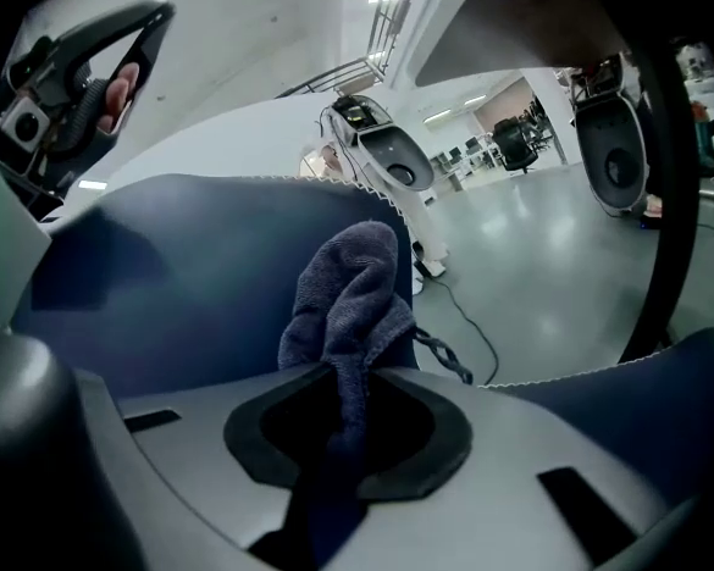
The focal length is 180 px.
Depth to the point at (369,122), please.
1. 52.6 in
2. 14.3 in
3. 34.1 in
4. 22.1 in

3. 34.1 in

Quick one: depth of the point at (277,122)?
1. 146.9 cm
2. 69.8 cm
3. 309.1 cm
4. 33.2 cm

1. 146.9 cm

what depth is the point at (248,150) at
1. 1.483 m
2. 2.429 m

1. 1.483 m

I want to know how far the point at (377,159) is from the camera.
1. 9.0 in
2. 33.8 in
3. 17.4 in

2. 33.8 in

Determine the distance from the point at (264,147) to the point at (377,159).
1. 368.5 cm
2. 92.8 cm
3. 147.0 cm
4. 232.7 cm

3. 147.0 cm

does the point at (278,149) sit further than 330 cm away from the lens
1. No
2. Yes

1. No

